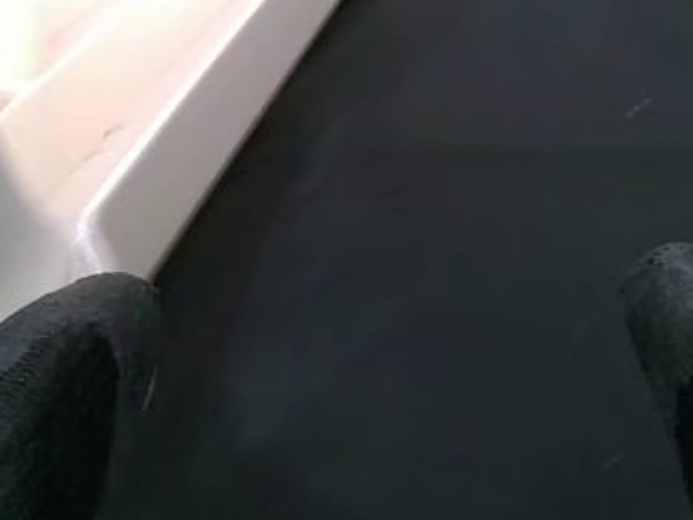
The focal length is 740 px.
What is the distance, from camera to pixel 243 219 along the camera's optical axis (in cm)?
19.5

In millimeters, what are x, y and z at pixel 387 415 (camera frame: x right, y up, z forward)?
(8, -30, 148)

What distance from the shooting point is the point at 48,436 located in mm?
69

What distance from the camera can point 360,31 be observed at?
9.81 inches

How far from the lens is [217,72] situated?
195 mm

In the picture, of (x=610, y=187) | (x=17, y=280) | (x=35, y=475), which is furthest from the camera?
(x=610, y=187)

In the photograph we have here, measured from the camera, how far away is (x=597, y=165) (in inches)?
7.51

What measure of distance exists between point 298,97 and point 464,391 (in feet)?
0.381

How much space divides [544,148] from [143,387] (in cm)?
14.0

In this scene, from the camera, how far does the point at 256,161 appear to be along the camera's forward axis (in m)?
0.210

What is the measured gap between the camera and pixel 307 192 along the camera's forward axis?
20.0 cm

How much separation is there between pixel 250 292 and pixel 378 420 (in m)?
0.047

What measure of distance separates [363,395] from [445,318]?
0.084 feet

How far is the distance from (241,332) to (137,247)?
3.0cm

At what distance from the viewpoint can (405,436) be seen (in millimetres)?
144

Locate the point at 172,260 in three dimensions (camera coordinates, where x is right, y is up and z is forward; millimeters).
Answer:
(-44, 0, 188)

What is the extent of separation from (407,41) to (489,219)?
0.089 m

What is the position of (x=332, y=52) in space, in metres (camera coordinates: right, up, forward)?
(-0.005, 0.069, 0.243)

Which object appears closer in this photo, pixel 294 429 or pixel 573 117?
pixel 294 429

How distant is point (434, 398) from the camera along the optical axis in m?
0.150

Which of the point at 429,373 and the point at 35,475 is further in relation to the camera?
the point at 429,373

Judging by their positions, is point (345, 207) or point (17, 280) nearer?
point (17, 280)

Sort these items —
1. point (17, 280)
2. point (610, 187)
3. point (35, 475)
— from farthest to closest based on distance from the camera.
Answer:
point (610, 187), point (17, 280), point (35, 475)
